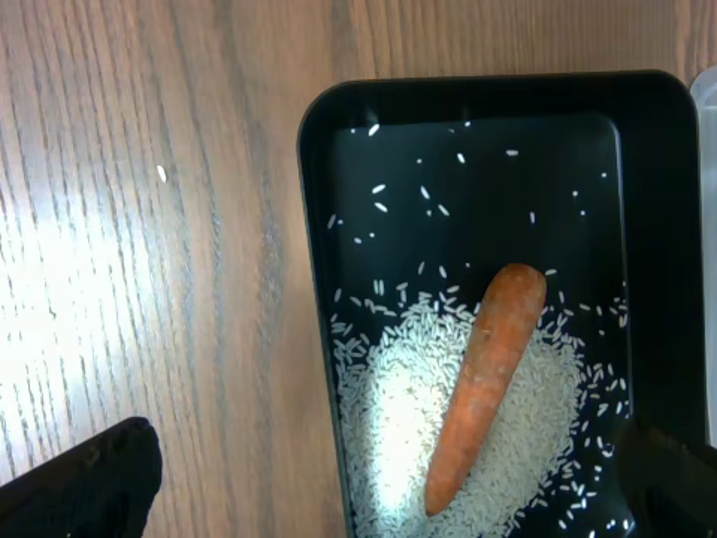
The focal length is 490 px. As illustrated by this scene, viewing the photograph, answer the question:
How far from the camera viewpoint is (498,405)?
0.751 ft

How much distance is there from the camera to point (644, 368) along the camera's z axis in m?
0.26

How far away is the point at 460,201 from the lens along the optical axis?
0.24 metres

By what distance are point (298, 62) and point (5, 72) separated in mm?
116

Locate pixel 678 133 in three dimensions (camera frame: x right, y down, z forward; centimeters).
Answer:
(15.3, -6.4, 22.2)

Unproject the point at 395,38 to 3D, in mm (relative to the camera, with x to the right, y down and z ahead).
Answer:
(18, -109, 229)

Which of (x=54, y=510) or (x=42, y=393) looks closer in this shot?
(x=54, y=510)

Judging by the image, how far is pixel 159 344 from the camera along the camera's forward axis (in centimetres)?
21.8

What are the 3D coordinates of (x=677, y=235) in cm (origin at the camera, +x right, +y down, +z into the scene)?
(15.8, -1.7, 23.1)

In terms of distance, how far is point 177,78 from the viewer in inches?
8.29

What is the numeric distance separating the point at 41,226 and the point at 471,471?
0.23m

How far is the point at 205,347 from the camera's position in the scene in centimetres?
22.2

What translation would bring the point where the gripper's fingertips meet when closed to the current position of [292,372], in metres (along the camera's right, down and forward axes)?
(-0.035, 0.015, 0.136)

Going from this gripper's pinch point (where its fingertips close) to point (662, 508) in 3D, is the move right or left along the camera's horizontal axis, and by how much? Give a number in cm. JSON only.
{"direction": "right", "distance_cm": 4.4}

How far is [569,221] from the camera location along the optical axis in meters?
0.25

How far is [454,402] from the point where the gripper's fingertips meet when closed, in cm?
14.8

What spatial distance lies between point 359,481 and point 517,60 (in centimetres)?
22.6

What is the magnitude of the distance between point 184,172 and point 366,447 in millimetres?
154

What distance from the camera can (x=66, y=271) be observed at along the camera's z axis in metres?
0.21

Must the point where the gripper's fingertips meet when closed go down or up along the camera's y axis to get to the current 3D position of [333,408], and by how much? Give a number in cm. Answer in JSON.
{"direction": "down", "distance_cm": 3.2}

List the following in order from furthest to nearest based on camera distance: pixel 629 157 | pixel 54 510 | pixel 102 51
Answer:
pixel 629 157
pixel 102 51
pixel 54 510

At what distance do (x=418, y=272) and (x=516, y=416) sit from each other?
9.6 cm

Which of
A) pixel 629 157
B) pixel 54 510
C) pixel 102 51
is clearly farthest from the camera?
pixel 629 157

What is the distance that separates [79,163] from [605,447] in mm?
302

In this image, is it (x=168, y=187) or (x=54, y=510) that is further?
(x=168, y=187)

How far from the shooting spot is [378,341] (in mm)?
235

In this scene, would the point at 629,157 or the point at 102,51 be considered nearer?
the point at 102,51
